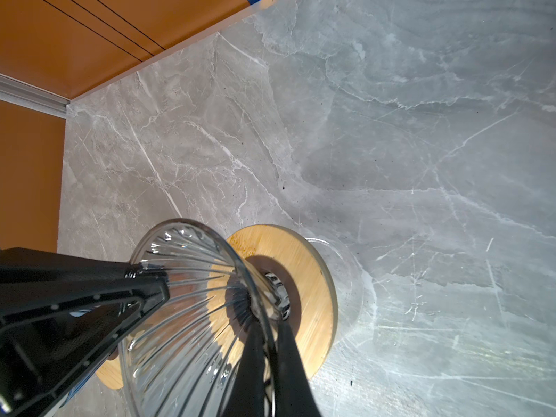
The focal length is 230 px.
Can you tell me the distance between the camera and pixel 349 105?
25.9cm

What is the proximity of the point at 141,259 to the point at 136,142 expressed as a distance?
390mm

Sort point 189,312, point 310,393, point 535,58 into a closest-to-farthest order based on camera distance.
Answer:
point 310,393 → point 189,312 → point 535,58

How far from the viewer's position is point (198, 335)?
153mm

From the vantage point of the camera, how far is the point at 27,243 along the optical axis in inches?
21.97

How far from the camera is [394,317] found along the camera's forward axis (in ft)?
0.757

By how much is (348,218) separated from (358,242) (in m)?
0.026

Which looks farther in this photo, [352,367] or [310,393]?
[352,367]

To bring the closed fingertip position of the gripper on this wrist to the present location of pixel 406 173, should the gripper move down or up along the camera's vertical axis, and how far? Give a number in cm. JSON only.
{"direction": "up", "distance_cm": 8.1}

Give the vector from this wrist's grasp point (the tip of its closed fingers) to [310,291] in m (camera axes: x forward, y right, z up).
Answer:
(0.049, 0.022, 0.001)

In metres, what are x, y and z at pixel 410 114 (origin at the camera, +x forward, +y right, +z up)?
(0.230, 0.132, 0.088)

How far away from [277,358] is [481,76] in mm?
271

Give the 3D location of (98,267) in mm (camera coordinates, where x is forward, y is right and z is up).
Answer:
(127, -97, -30)

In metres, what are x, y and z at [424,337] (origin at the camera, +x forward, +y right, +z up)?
(0.219, 0.135, -0.110)

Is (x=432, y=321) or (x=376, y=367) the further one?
(x=376, y=367)

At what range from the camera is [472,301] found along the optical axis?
20.4 centimetres

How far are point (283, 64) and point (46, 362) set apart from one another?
13.03 inches

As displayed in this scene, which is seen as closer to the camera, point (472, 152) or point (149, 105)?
point (472, 152)

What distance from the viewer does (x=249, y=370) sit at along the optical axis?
7.0cm

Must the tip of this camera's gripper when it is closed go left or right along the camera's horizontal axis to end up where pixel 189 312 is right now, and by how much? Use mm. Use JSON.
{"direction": "left", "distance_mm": 55}

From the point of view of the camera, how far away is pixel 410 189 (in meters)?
0.228

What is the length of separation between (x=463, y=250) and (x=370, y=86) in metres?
0.175

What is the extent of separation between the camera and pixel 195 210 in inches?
14.25

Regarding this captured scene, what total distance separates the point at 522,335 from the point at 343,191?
179 mm

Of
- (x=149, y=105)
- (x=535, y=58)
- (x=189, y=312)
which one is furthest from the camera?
(x=149, y=105)

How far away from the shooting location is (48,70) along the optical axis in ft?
1.669

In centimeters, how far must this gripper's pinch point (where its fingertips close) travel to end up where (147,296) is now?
7.8
